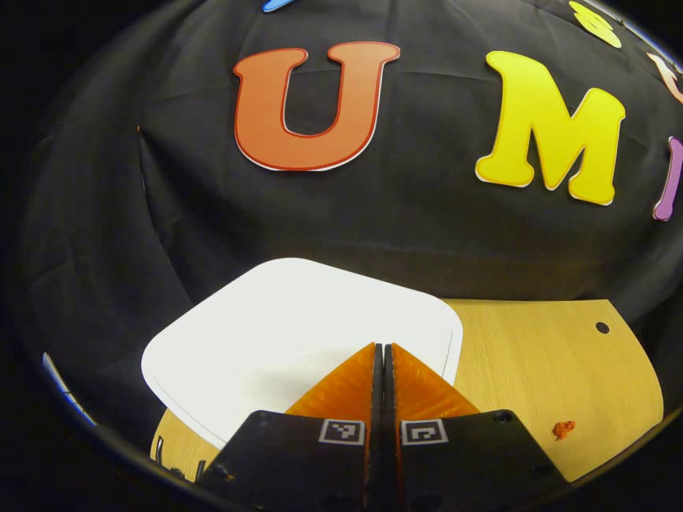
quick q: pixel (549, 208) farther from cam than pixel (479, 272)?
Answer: no
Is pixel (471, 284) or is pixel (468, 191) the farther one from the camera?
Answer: pixel (471, 284)
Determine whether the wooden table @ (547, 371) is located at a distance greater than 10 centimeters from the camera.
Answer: yes
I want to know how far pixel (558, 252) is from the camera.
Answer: 37.7 centimeters
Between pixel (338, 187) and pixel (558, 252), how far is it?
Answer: 47.4 centimeters
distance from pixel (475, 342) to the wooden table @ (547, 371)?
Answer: 18.1 centimeters
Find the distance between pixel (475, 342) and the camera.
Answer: 43.1 centimeters
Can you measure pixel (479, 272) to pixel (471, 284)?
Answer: 4.1 centimeters
